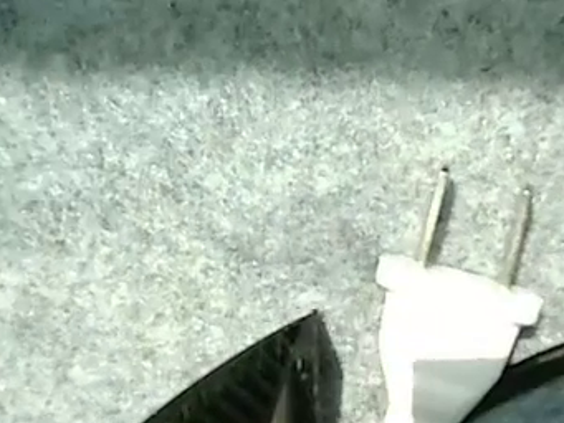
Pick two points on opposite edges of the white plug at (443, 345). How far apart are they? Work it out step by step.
Real span ≈ 2.1 cm
Edge pixels: (384, 311), (499, 378)
Span in the image = √((499 − 384)² + (378 − 311)²) = 133 px
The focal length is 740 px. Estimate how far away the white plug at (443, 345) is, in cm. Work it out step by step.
Depth = focal length × real span / span in the image = 740 × 2.1 / 133 = 11.7 cm
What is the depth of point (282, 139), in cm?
11.9
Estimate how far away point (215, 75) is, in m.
0.120
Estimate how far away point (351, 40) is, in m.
0.116
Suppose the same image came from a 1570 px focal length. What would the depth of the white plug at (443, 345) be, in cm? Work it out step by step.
Depth = focal length × real span / span in the image = 1570 × 2.1 / 133 = 24.8 cm
